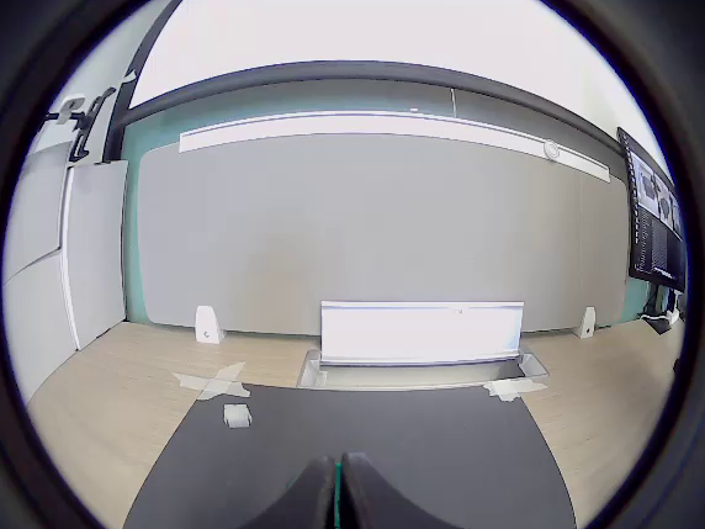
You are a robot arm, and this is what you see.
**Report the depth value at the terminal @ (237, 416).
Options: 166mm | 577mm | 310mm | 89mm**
310mm

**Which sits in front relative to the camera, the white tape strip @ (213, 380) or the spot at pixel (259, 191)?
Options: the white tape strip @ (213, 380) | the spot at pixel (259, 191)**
the white tape strip @ (213, 380)

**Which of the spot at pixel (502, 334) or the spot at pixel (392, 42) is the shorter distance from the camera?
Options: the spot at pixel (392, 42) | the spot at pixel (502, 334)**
the spot at pixel (392, 42)

